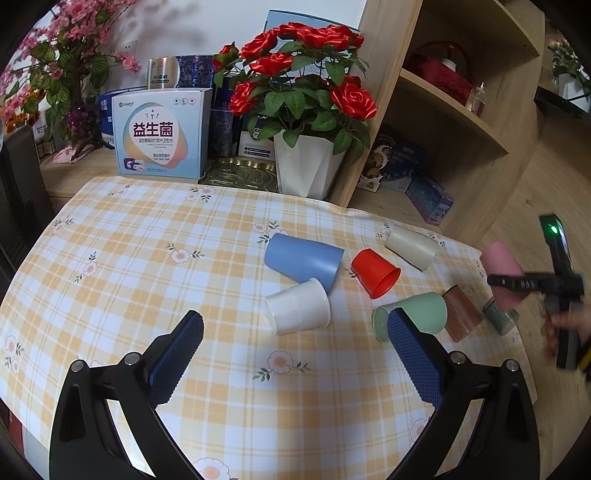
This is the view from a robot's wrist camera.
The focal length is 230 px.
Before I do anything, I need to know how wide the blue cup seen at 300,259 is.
60 mm
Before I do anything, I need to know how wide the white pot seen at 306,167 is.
134 mm
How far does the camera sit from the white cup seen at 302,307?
251 mm
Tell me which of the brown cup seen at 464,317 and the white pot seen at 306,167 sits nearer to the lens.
the brown cup
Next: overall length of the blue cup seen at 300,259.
102 mm
